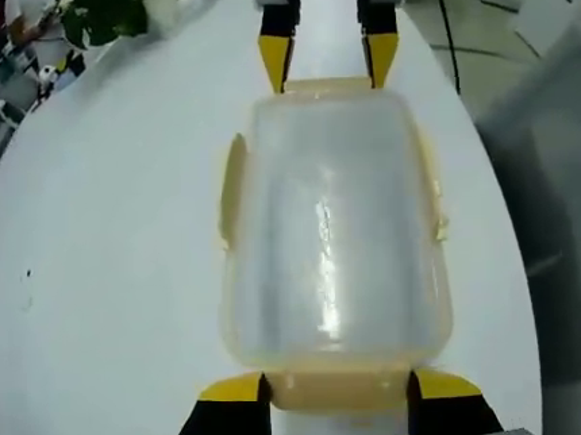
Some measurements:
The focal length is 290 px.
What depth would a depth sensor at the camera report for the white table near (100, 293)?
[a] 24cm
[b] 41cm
[a]

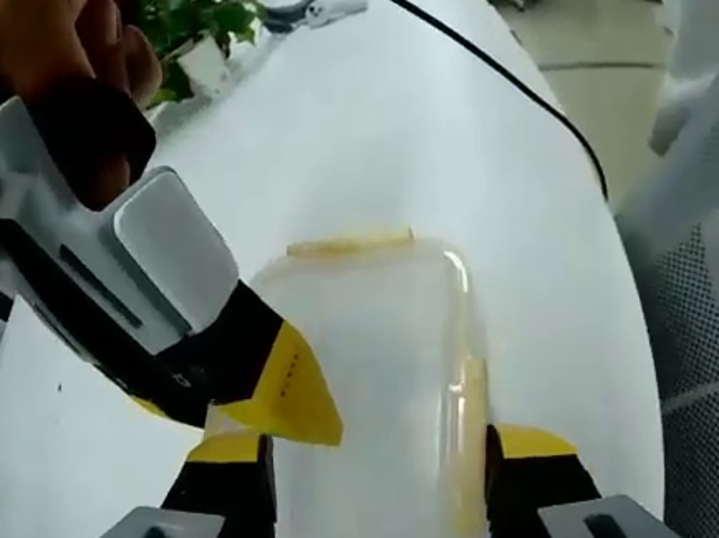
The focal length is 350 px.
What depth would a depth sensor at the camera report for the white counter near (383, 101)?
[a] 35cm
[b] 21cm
[a]

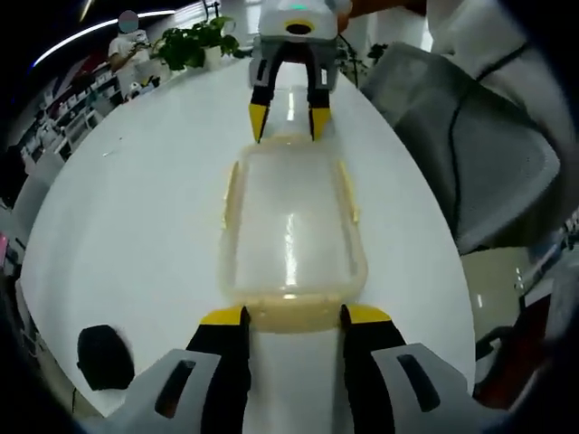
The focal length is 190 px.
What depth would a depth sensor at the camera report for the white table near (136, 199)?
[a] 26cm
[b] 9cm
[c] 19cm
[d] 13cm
[c]

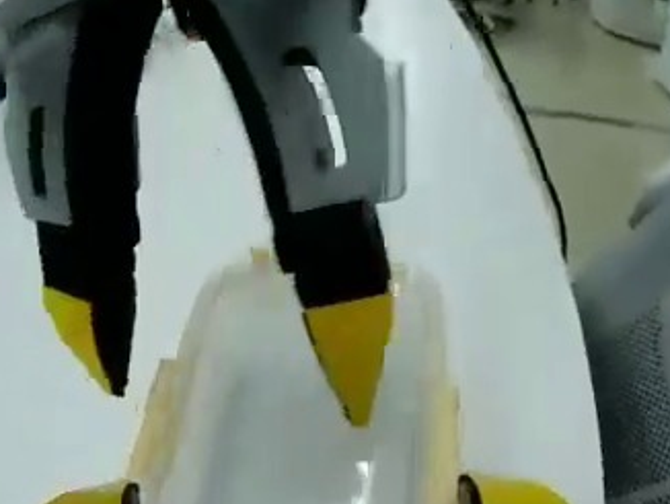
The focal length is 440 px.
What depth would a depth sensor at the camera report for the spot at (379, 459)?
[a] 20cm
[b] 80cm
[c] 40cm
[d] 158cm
[a]

